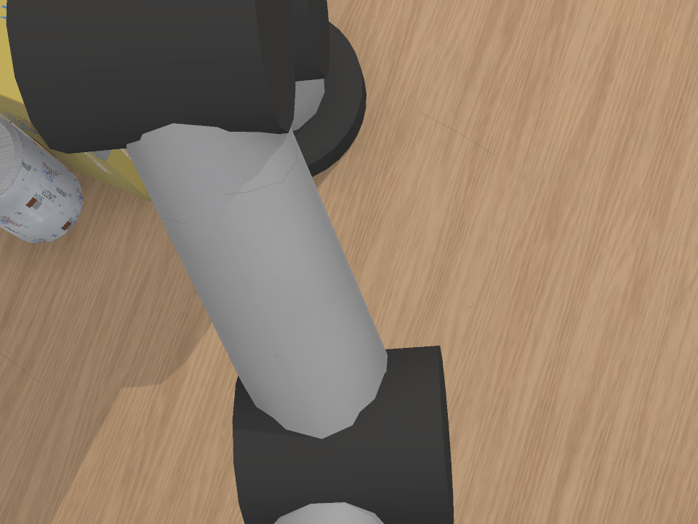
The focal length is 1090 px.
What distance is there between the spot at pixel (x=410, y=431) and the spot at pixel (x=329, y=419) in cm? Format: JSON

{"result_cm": 4.2}

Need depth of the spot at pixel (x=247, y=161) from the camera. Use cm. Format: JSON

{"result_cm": 51.4}

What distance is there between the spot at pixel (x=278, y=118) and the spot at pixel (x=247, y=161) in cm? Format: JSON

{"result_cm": 2.7}

